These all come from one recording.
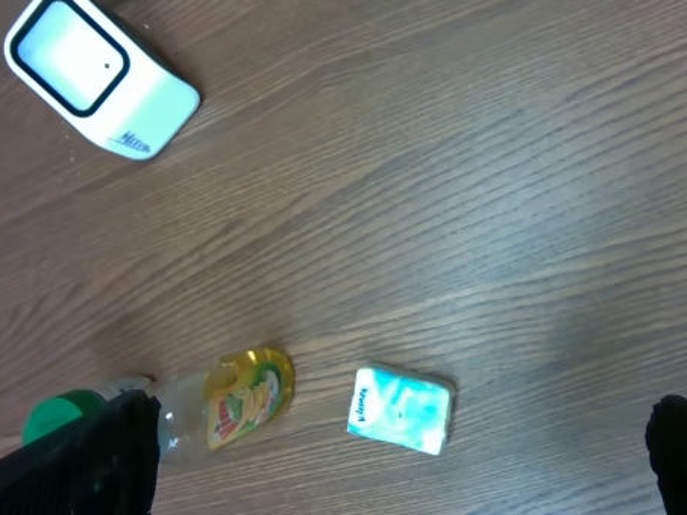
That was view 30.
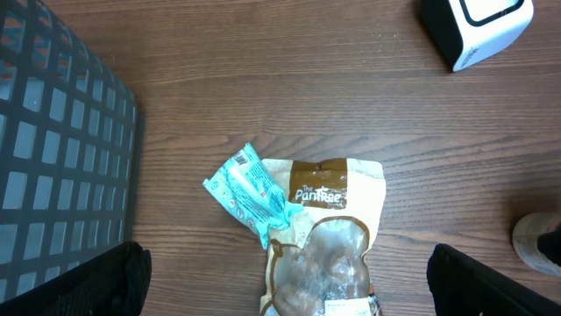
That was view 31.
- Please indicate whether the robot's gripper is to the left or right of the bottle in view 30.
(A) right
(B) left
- A
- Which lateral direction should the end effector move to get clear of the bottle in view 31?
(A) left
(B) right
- A
